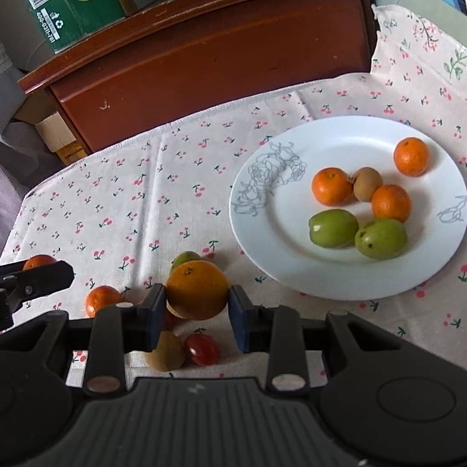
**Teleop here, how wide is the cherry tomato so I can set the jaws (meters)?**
0.021

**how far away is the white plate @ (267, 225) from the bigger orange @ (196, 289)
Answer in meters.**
0.123

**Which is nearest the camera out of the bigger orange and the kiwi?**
bigger orange

